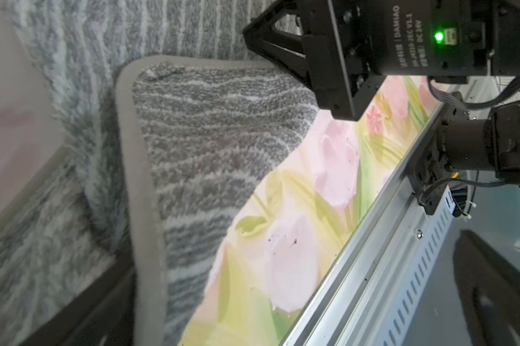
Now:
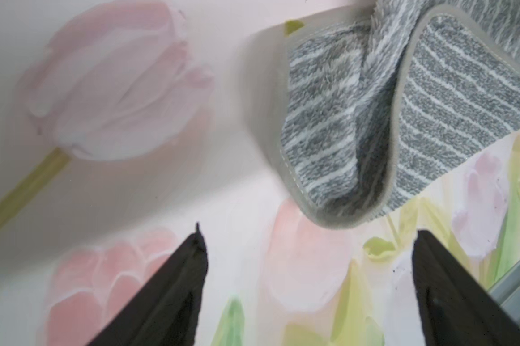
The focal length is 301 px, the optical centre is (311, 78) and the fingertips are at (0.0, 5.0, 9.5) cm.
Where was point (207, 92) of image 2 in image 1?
[27, 127]
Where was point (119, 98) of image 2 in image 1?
out of view
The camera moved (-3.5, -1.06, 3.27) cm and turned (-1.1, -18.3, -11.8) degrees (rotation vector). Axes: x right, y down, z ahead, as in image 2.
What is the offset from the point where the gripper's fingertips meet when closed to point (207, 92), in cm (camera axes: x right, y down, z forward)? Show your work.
In image 1: (27, 127)
Lens distortion: small
Without the rotation = (27, 127) rotated by (1.1, 18.3, 11.8) degrees = (168, 73)
Disparity in x = 168 - 207 = -39 px
Pixels from centre = 168 - 311 = -143 px
Depth = (focal length * move right - pixels from centre * move ahead) / disparity = (301 * (-3.5) - (-143) * 3.27) / (-39) = (-1053.5 - (-467.61)) / (-39) = -585.89 / (-39) = 15.0 cm
Right of the camera = (x - centre x) * depth / focal length = (207 - 311) * 15.0 / 301 = -5.2 cm
Down from the camera = (y - centre y) * depth / focal length = (92 - 78) * 15.0 / 301 = 0.7 cm
Offset = (right, down, depth) - fingertips = (-5.2, 0.7, 15.0) - (0.0, 5.0, 9.5) = (-5.2, -4.3, 5.5) cm
Between the fingers? no
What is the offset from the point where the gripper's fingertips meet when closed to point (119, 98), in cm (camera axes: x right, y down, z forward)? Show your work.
In image 1: out of view, so can't triangulate
Depth by eye ~ 13.6 cm
Right of the camera = (x - centre x) * depth / focal length = (119 - 311) * 13.6 / 301 = -8.7 cm
Down from the camera = (y - centre y) * depth / focal length = (98 - 78) * 13.6 / 301 = 0.9 cm
Offset = (right, down, depth) - fingertips = (-8.7, 0.9, 13.6) - (0.0, 5.0, 9.5) = (-8.7, -4.1, 4.1) cm
Between the fingers? no
